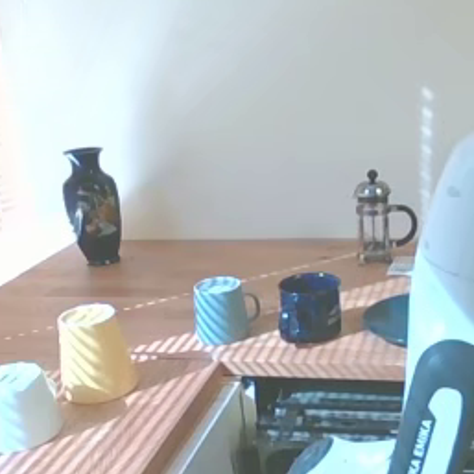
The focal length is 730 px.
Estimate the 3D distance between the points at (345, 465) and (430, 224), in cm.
26.8
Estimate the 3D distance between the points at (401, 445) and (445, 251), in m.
0.168
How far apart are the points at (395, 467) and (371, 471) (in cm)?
11.8
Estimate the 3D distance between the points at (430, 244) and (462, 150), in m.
0.081
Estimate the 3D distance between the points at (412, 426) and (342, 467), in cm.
15.2
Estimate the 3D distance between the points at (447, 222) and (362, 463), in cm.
27.4
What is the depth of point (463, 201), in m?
0.585
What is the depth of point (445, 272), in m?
0.607
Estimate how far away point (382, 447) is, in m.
0.753
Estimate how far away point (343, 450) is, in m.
0.754
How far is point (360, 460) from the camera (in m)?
0.745
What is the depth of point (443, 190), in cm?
60.8
